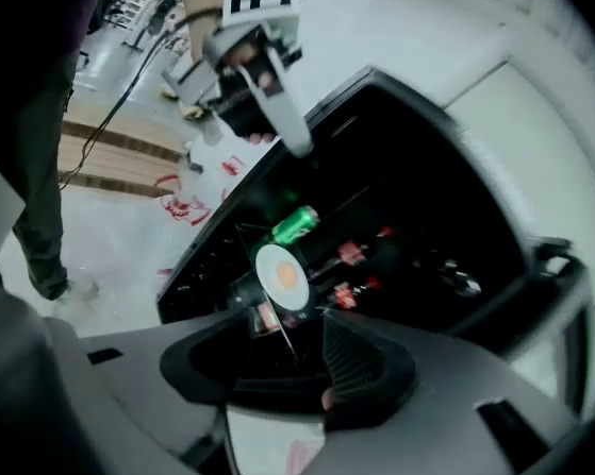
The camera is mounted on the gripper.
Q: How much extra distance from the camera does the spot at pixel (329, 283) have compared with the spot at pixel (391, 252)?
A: Approx. 5.8 cm.
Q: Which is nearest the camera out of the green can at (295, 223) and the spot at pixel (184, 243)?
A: The green can at (295, 223).
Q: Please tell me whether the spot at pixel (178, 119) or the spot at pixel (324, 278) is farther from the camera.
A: The spot at pixel (178, 119).
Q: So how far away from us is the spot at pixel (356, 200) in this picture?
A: Approx. 43.8 cm.
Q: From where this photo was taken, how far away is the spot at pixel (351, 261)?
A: Approx. 36.6 cm.
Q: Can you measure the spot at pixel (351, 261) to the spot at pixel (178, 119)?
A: Approx. 180.9 cm.
